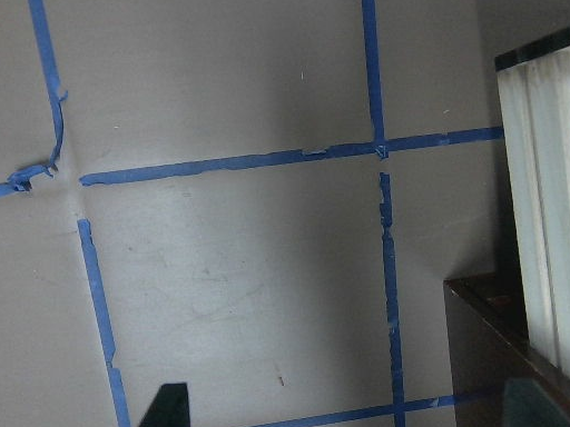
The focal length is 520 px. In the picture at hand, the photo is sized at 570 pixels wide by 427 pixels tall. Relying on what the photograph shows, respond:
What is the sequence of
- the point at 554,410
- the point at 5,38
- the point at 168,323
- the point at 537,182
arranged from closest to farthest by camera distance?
the point at 554,410 < the point at 537,182 < the point at 5,38 < the point at 168,323

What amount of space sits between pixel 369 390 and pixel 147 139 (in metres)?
0.287

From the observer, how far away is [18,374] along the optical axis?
1.423 feet

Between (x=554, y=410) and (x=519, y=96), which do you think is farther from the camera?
(x=519, y=96)

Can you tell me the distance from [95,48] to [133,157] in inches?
3.28

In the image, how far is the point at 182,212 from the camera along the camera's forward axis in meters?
0.414

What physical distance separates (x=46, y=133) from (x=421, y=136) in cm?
29.0

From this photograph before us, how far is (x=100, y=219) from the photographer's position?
1.348ft

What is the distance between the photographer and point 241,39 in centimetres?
38.8

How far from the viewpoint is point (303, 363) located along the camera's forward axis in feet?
1.473

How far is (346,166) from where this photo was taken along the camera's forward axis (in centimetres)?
41.4

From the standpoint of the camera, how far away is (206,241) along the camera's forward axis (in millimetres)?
420

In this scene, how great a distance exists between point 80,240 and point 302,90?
0.690 ft

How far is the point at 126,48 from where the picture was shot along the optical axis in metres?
0.385

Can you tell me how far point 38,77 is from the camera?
0.385 meters

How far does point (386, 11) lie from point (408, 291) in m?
0.229

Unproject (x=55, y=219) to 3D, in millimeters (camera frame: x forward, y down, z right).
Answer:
(408, 5, -179)

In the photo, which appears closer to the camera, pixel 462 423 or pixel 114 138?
pixel 114 138

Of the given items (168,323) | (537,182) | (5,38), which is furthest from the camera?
(168,323)

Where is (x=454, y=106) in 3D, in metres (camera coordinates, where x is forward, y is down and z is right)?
(0.410, -0.086, 0.136)

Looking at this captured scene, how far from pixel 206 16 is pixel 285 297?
0.231 metres

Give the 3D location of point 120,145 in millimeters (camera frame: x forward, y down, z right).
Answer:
(399, -52, -126)

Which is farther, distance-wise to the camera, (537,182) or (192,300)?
(192,300)
